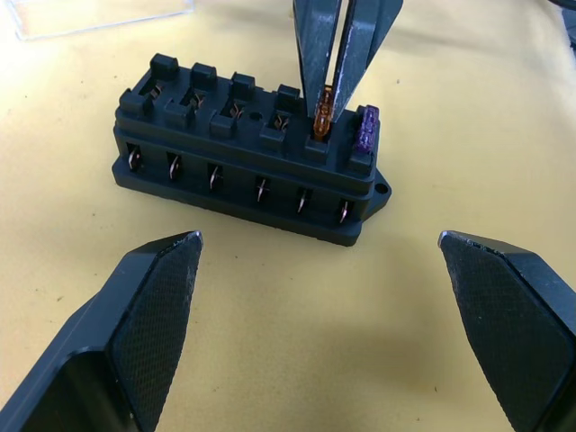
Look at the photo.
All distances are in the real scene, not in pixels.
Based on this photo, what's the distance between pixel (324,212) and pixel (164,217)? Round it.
6 centimetres.
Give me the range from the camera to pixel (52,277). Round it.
11 centimetres.
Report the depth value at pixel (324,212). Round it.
12 centimetres.
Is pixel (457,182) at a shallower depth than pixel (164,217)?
No.
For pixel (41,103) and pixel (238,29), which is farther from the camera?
Pixel (238,29).
